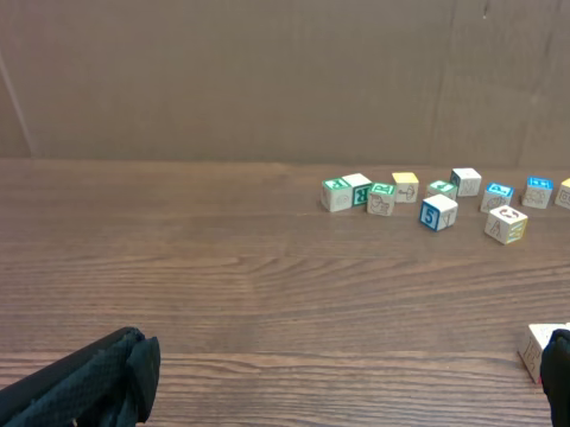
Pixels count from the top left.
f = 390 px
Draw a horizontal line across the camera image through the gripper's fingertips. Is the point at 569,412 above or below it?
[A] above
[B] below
[B]

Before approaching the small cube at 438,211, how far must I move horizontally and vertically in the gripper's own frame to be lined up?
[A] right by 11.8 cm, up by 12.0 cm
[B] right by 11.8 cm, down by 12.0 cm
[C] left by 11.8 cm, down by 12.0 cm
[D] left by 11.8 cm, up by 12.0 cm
[B]

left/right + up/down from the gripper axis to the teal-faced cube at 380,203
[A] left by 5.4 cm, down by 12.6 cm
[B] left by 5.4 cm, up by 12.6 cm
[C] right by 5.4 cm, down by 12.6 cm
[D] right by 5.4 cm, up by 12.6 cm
[C]

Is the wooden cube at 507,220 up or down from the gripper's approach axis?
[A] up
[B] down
[B]

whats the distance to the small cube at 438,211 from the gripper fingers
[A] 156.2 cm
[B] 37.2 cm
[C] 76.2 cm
[B]

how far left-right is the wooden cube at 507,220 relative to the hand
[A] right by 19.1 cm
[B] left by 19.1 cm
[A]

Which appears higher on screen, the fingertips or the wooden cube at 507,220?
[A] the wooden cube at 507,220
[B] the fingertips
[A]

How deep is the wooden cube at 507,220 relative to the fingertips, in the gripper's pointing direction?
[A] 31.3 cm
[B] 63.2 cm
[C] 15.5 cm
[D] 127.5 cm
[A]

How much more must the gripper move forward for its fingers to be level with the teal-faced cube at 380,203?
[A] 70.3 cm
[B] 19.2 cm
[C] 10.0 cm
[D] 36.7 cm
[D]

